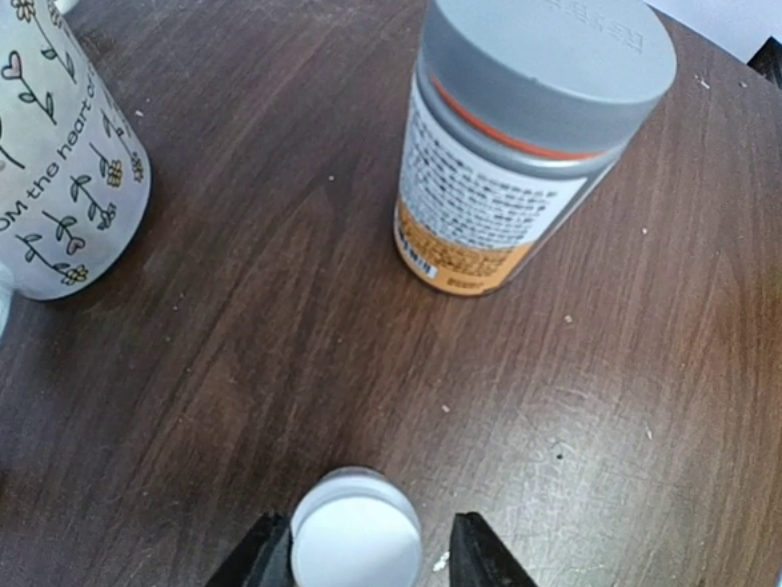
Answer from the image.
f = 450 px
I need to move sideways to line up with the flowered mug, and the move is 0.097 metres to the left.
I need to move sideways to line up with the grey-capped orange bottle, and the move is 0.028 metres to the right.
I need to move sideways to line up with the white cap, and the move is 0.003 metres to the left.
The grey-capped orange bottle appears at a camera distance of 0.062 metres.
Counting only the direction the gripper points, the flowered mug is ahead of the jaw tips by 0.045 metres.
